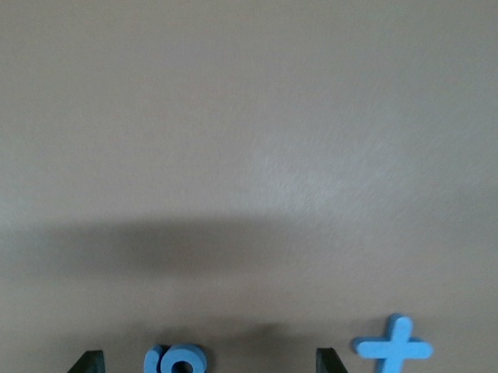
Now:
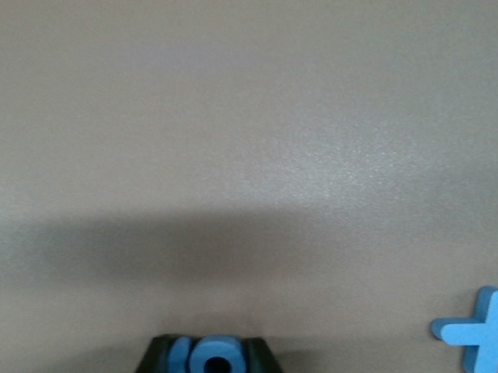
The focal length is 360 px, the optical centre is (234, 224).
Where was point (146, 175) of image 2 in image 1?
[134, 214]
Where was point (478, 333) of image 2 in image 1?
[385, 349]
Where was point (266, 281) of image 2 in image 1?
[225, 301]
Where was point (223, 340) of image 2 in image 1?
[187, 347]
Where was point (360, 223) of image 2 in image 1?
[300, 259]
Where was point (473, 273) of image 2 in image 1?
[385, 302]
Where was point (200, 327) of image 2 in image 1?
[172, 334]
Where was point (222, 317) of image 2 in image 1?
[189, 328]
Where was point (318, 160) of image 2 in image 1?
[269, 209]
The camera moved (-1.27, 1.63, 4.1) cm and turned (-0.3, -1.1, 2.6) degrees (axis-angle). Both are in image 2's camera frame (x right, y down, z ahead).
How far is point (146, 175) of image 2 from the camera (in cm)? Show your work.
In image 1: (134, 214)
Lens distortion: small
Without the rotation = (134, 214) rotated by (0.3, 1.1, -2.6) degrees = (141, 217)
Parallax in y = 217 - 175 = 42 px
Pixels from centre = 217 - 224 = -7 px
Depth = (focal length * move down - pixels from centre * move ahead) / parallax = (360 * 1.63 - (-7) * 4.1) / 42 = (586.8 - (-28.7)) / 42 = 615.5 / 42 = 14.7 cm
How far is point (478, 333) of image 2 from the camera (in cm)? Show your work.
In image 1: (385, 349)
Lens distortion: small
Without the rotation = (385, 349) rotated by (0.3, 1.1, -2.6) degrees = (398, 341)
Parallax in x = 398 - 478 = -80 px
Pixels from centre = 398 - 234 = 164 px
Depth = (focal length * move right - pixels from centre * move ahead) / parallax = (360 * (-1.27) - 164 * 4.1) / (-80) = (-457.2 - 672.4) / (-80) = -1129.6 / (-80) = 14.1 cm
